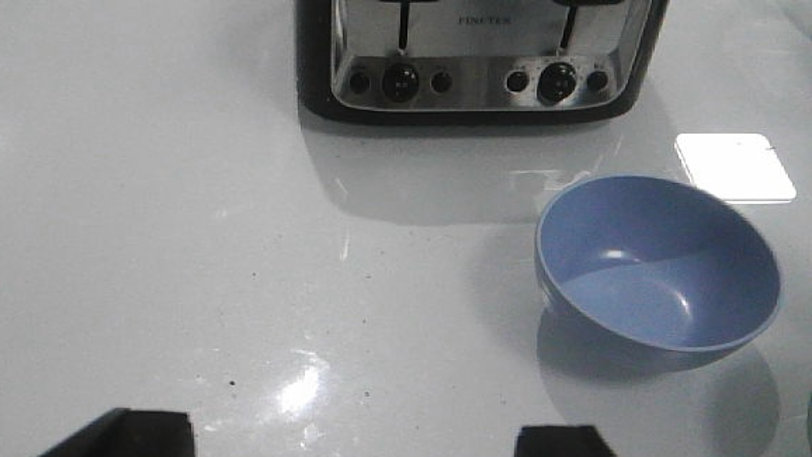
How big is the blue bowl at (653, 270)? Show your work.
Physical size ≈ 13.3 cm
Edges: (537, 273), (778, 273)
Size in pixels = 778 - 537 = 241 px
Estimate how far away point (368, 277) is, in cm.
45.1
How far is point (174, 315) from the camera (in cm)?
42.9
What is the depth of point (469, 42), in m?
0.489
